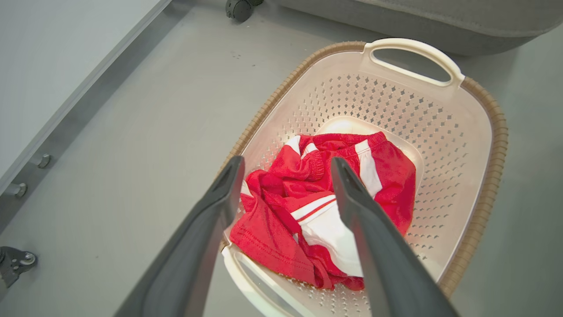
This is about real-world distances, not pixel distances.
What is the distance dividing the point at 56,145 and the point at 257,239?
2.081 ft

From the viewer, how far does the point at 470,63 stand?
0.400 metres

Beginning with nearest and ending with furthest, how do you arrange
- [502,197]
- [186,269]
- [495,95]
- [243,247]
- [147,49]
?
[186,269] < [243,247] < [502,197] < [495,95] < [147,49]

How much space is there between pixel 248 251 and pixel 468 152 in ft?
0.856

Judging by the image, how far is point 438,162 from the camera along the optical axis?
0.967ft

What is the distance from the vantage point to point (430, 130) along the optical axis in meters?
0.299

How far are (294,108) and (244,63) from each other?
270 mm

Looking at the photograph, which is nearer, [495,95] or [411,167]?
[411,167]

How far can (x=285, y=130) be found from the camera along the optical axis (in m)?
0.313

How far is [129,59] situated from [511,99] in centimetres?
86.0

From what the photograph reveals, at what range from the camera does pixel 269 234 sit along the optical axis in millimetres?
224

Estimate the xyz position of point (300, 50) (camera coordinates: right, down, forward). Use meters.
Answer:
(0.043, -0.230, 0.489)

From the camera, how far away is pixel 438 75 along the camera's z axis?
0.402 meters

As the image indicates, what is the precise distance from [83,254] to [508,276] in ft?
2.354

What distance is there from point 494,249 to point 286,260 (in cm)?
31.0

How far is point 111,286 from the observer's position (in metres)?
0.372

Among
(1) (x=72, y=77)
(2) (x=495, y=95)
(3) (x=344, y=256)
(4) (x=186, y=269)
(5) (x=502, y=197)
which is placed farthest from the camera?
(1) (x=72, y=77)

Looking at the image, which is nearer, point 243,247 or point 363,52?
point 243,247

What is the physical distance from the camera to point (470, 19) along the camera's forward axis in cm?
28.2

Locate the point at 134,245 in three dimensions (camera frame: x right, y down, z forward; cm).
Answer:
(-27.4, 17.4, 39.3)

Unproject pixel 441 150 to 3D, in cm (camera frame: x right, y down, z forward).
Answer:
(21.8, -0.1, 28.9)

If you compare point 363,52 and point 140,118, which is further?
point 140,118

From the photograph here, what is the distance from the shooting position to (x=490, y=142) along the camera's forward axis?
0.682 feet
